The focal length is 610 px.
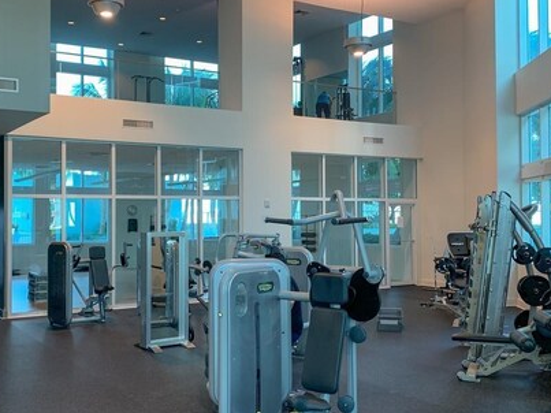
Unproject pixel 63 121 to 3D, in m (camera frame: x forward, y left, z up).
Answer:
(8.97, 3.18, 1.28)

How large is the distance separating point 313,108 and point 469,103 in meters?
2.95

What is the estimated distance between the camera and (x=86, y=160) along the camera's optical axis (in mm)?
9458

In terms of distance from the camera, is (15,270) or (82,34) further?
(82,34)

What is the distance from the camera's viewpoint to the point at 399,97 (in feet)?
43.7

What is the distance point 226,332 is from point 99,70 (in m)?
7.20

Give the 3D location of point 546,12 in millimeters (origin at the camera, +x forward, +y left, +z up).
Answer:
(9606, -4153, 2977)

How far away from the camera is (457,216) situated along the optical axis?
1209cm

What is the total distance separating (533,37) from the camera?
10140mm

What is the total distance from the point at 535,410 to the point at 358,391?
4.36 feet

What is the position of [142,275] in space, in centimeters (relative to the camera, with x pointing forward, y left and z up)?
(706, 156, -81)

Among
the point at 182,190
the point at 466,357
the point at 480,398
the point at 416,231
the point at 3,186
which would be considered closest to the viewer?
the point at 480,398

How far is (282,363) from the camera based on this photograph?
13.4 ft

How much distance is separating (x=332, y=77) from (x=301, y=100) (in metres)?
3.14

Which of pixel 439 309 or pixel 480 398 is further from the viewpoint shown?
pixel 439 309

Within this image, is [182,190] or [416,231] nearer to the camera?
[182,190]

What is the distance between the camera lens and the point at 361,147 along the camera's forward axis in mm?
12231

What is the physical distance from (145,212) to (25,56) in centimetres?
379

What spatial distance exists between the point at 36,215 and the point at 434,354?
19.8ft

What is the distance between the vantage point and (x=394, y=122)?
13343 mm

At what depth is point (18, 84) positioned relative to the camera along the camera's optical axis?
22.0 feet

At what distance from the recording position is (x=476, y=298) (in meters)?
6.16

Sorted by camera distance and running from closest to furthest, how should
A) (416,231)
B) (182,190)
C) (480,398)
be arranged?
(480,398) → (182,190) → (416,231)
